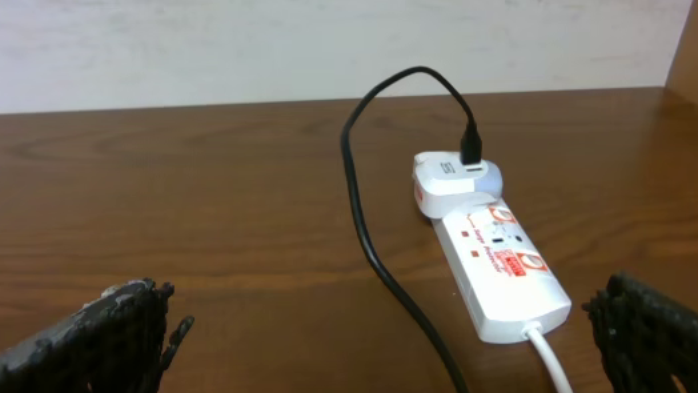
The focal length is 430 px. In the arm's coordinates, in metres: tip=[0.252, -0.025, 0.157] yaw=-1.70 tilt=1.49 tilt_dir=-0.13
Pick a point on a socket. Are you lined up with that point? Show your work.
Socket: pixel (504, 264)
Going straight down, the gripper lands: below the image
Error right in the image ≈ 0.087 m
Error up in the image ≈ 0.161 m
Image right, in the arm's axes = (cos(yaw), sin(yaw)) = (cos(-1.70), sin(-1.70)) = (-0.129, -0.992)
Image up, in the arm's axes = (-sin(yaw), cos(yaw)) = (0.992, -0.129)
Move = error right · image right + error up · image up = 0.087 · (-0.129, -0.992) + 0.161 · (0.992, -0.129) = (0.148, -0.107) m
New position = tip + move = (0.252, -0.025) + (0.148, -0.107) = (0.400, -0.132) m
Distance to move = √(0.148² + (-0.107)²) = 0.183 m
Lined up (within 0.02 m)? 0.183 ≥ 0.02, so no
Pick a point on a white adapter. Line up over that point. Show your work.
White adapter: pixel (450, 179)
Going straight down, the gripper lands: below the image
Error right in the image ≈ 0.062 m
Error up in the image ≈ 0.244 m
Image right, in the arm's axes = (cos(yaw), sin(yaw)) = (cos(-1.70), sin(-1.70)) = (-0.129, -0.992)
Image up, in the arm's axes = (-sin(yaw), cos(yaw)) = (0.992, -0.129)
Move = error right · image right + error up · image up = 0.062 · (-0.129, -0.992) + 0.244 · (0.992, -0.129) = (0.234, -0.093) m
New position = tip + move = (0.252, -0.025) + (0.234, -0.093) = (0.486, -0.118) m
Distance to move = √(0.234² + (-0.093)²) = 0.252 m
Lined up before moving (within 0.02 m)? 0.252 ≥ 0.02, so no
